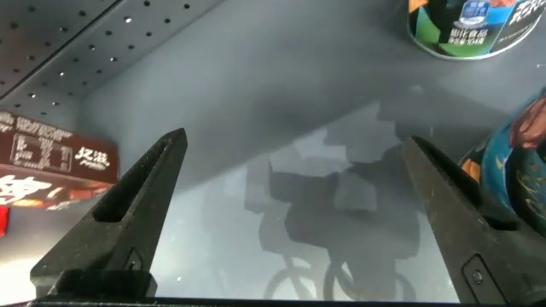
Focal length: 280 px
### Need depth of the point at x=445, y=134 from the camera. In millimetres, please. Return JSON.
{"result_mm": 164}

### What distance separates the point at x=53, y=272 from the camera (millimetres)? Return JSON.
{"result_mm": 65}

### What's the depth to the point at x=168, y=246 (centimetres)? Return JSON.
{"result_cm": 22.3}

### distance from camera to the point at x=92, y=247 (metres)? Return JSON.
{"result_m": 0.071}

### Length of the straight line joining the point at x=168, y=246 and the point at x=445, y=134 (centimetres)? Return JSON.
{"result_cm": 21.1}

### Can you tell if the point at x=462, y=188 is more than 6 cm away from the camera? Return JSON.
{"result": true}

